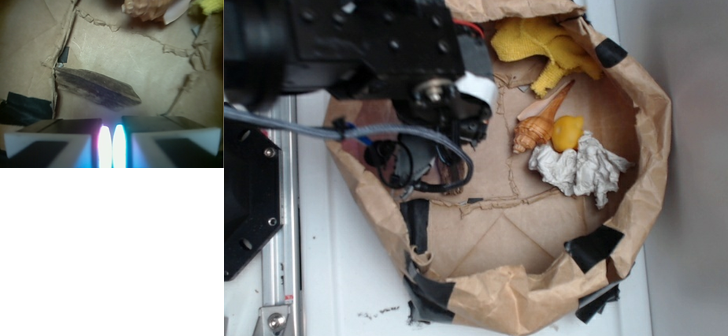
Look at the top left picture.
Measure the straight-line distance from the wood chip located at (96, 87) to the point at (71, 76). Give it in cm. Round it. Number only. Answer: 2
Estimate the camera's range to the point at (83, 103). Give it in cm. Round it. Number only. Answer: 10
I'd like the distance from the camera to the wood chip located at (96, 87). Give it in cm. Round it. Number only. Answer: 9
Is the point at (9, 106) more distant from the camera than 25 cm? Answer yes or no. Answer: no
